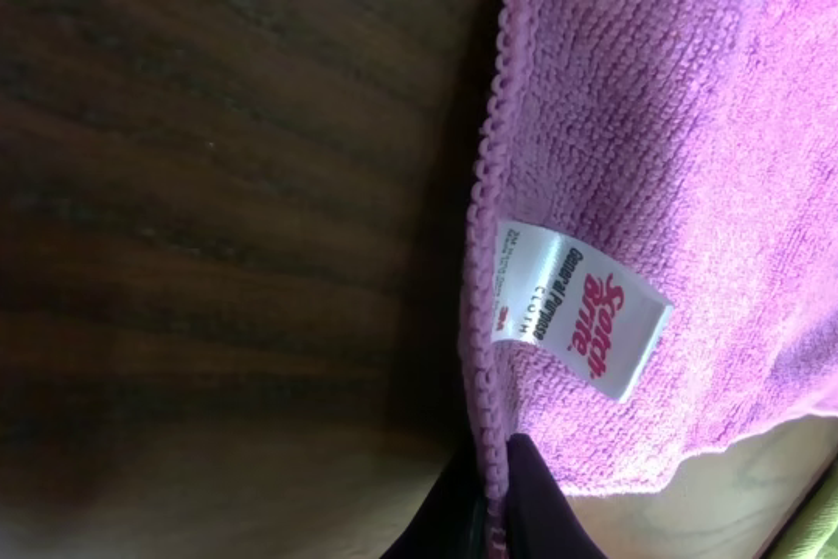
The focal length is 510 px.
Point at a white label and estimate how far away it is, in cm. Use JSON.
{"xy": [579, 308], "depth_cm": 8.5}
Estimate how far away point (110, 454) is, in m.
0.058
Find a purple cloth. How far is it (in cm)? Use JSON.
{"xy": [739, 138], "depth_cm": 11.2}
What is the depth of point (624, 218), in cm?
9.3
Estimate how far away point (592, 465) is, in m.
0.114
